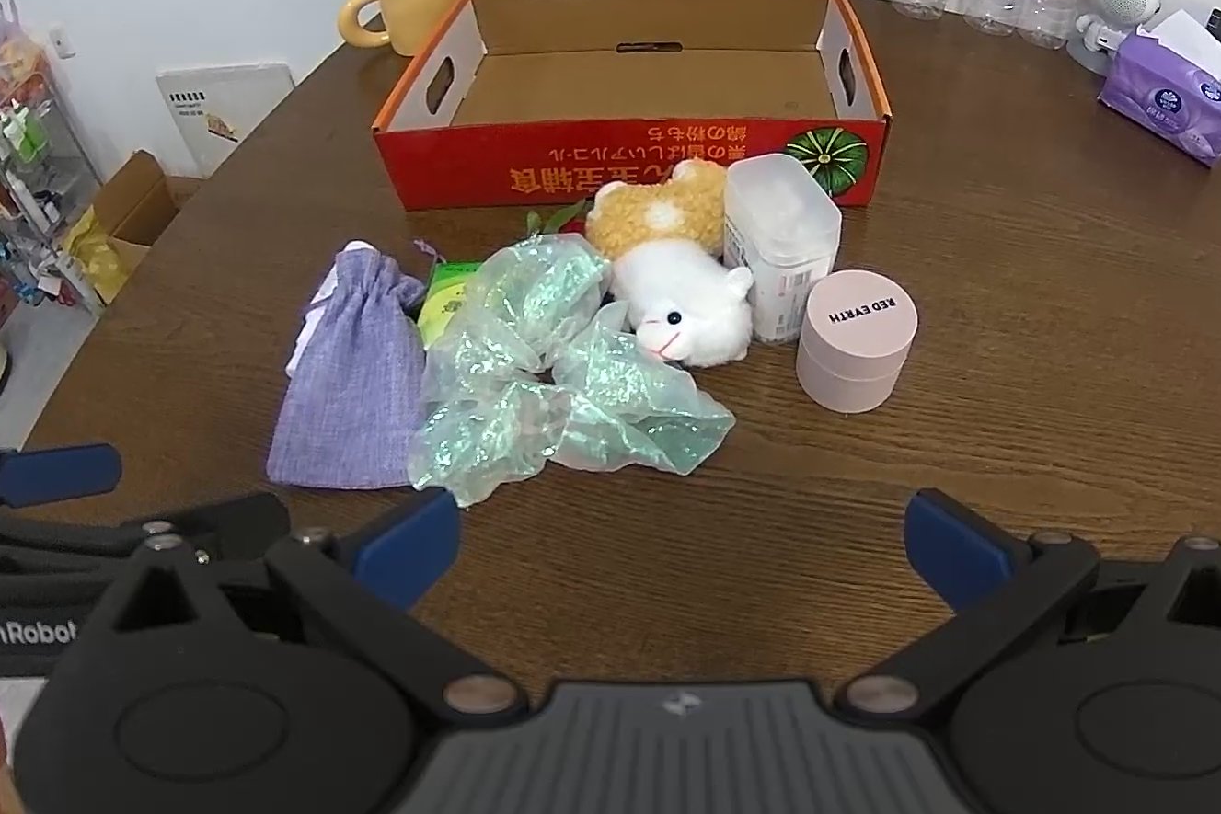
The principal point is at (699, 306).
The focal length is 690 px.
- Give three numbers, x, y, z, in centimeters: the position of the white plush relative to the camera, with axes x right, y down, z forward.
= 0.1, -1.4, 33.6
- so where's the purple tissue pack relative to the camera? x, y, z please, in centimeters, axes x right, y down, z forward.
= 43.7, -22.5, 49.4
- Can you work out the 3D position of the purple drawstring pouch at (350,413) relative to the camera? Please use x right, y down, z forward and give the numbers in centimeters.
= -17.6, 4.3, 32.9
